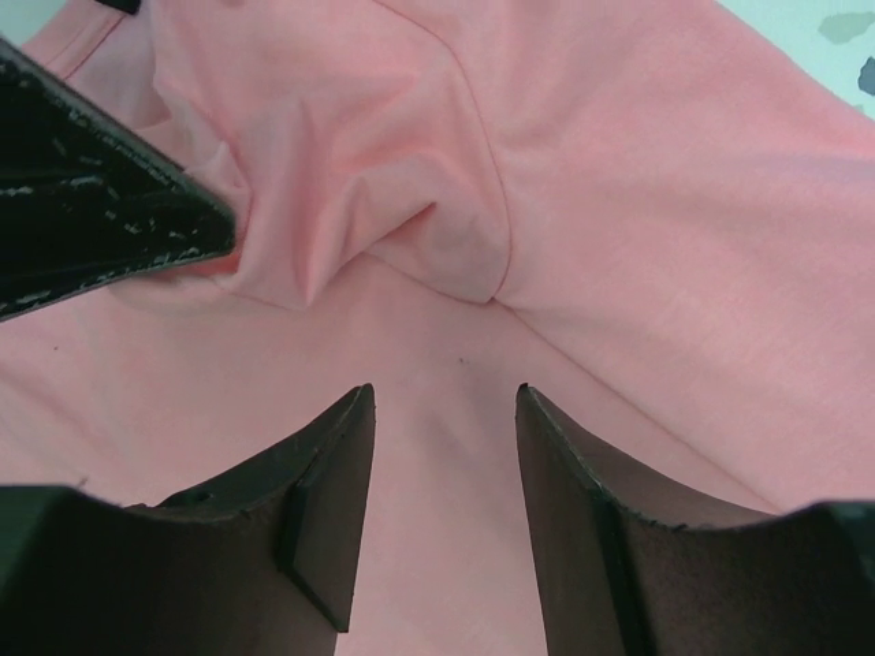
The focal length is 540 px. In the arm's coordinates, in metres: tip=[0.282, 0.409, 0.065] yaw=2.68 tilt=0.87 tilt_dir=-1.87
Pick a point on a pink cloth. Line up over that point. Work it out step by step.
Pink cloth: pixel (596, 201)
Spot straight below the gripper: (470, 381)
Offset right in the image ≈ 0.044 m
Offset up in the image ≈ 0.063 m
Image right, in the arm's axes = (cos(yaw), sin(yaw)) = (cos(2.68), sin(2.68)) = (-0.895, 0.445)
Image up, in the arm's axes = (-sin(yaw), cos(yaw)) = (-0.445, -0.895)
Move = offset right × image right + offset up × image up = 0.044 × (-0.895, 0.445) + 0.063 × (-0.445, -0.895) = (-0.067, -0.037) m
New position = tip + move = (0.282, 0.409) + (-0.067, -0.037) = (0.215, 0.372) m
Distance to move = √((-0.067)² + (-0.037)²) = 0.077 m
Lined up already (within 0.02 m)? 0.077 ≥ 0.02, so no
